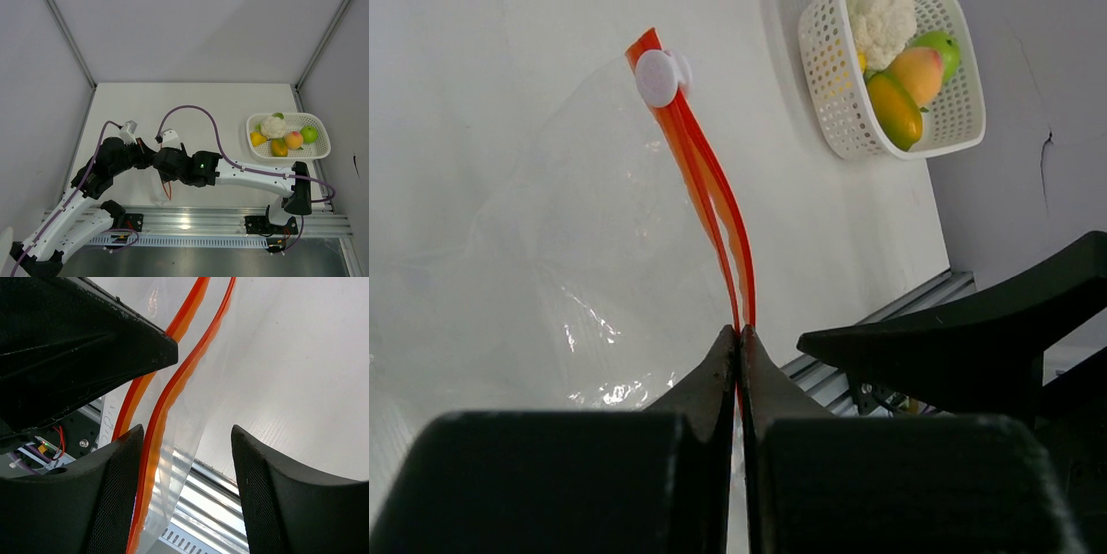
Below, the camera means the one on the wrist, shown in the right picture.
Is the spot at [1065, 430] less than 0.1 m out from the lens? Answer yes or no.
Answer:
No
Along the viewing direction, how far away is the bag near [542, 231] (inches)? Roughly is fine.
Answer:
13
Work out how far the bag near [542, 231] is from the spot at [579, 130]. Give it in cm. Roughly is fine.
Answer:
9
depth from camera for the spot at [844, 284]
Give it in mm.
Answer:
563
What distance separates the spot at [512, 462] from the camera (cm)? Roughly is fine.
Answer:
3
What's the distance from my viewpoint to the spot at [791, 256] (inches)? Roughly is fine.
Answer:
20
